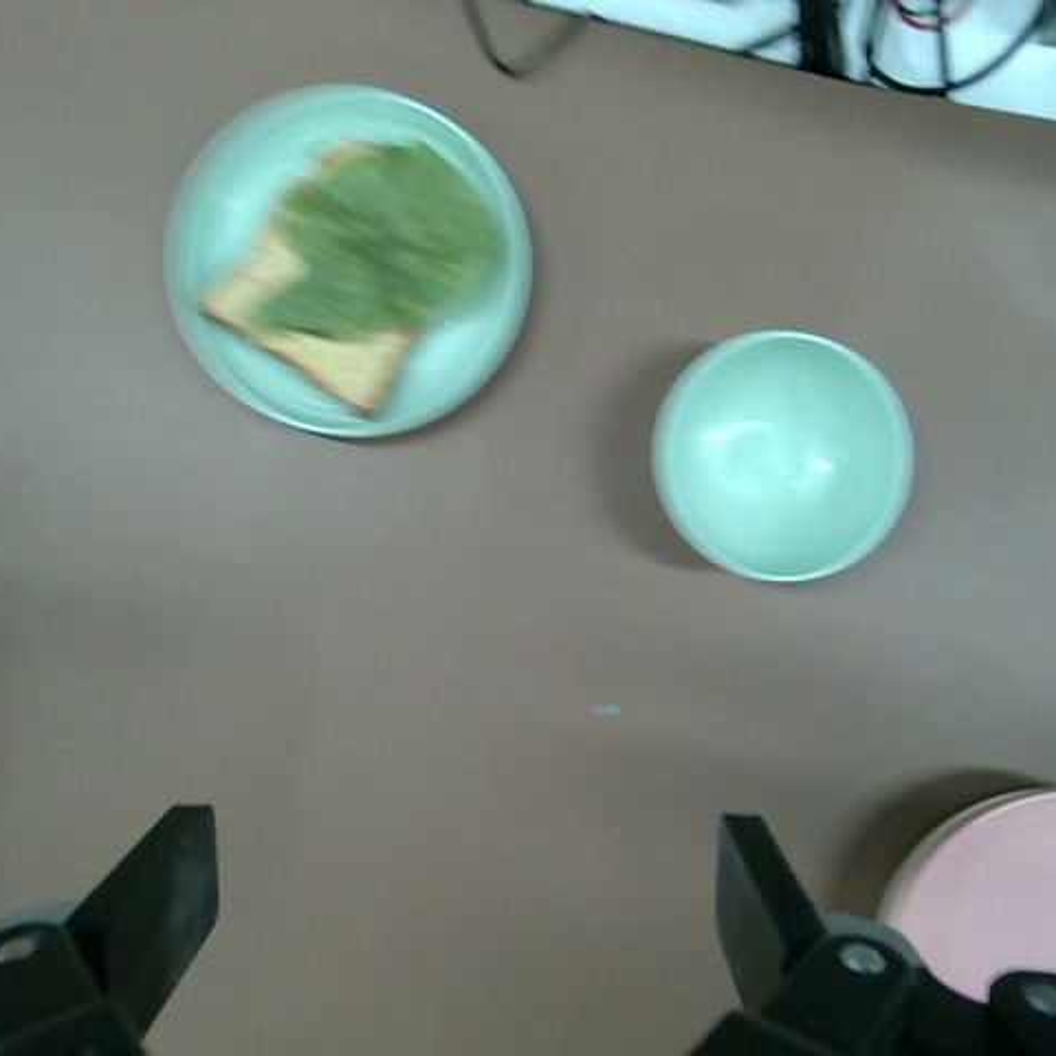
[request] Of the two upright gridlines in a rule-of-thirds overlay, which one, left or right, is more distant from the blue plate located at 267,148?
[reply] Right.
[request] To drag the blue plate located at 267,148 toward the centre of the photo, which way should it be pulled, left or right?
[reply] Right.
